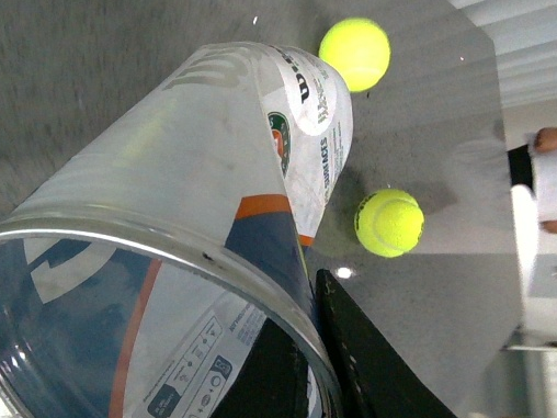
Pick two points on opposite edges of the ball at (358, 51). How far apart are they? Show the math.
True span ~ 6.4 cm
Endpoints: (335, 25), (380, 76)
Span in the image = sqrt((380 - 335)**2 + (76 - 25)**2) = 68 px
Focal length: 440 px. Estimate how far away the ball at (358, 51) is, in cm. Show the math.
Depth = focal length * true span / span in the image = 440 * 6.4 / 68 = 41.4 cm
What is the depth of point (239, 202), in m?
0.08
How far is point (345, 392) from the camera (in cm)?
7.1
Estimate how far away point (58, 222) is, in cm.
6.8
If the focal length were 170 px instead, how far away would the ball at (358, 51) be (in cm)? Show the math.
Depth = focal length * true span / span in the image = 170 * 6.4 / 68 = 16.0 cm
